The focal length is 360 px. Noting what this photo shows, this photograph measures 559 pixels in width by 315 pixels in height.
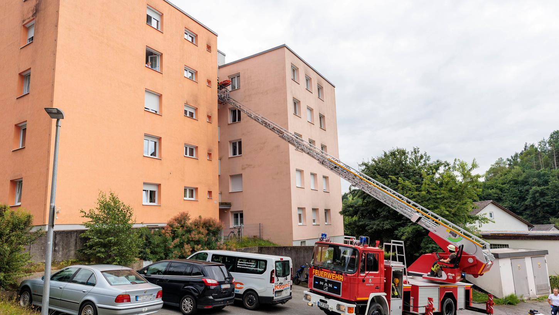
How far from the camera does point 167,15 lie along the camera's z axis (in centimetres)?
2212

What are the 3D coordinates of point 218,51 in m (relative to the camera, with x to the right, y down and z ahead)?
(-5.52, -9.54, 32.31)

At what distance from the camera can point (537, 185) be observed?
66812 mm

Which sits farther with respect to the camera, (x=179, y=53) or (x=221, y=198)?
(x=221, y=198)

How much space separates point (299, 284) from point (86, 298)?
40.1 ft

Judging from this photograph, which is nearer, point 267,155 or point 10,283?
point 10,283

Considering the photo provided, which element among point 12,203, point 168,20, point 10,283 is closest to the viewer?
point 10,283

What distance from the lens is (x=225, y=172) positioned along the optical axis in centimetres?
2847

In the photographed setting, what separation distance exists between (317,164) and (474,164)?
491 inches

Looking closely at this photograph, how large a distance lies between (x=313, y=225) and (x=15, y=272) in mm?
20207

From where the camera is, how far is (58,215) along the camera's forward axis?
15.1m

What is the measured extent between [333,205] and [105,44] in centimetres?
2141

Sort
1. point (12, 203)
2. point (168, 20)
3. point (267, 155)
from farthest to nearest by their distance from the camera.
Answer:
point (267, 155) > point (168, 20) > point (12, 203)

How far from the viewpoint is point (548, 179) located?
66500mm

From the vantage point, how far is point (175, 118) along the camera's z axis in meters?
21.5

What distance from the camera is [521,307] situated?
16.9 metres

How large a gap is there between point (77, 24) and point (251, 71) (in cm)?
1393

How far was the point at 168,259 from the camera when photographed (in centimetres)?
1238

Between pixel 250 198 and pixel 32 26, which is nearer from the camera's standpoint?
pixel 32 26

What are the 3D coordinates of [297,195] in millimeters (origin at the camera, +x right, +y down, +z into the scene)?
(1308, 2743, 26250)

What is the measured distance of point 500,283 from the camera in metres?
17.6

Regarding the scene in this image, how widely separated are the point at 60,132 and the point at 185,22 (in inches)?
450

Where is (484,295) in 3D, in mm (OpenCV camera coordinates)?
(10170, 6835, 17891)
